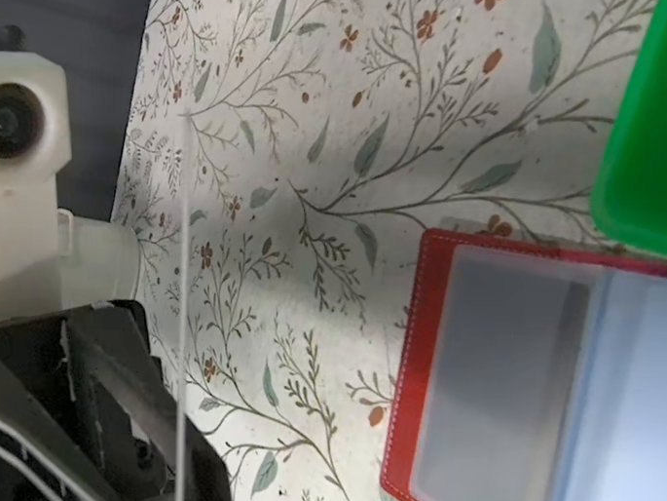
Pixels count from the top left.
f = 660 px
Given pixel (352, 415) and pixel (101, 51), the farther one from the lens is pixel (101, 51).
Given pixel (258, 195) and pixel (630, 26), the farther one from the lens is pixel (258, 195).
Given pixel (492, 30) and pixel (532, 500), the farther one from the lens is pixel (492, 30).
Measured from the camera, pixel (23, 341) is 17.3 centimeters away.
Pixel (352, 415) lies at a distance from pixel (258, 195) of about 15.7 centimeters.
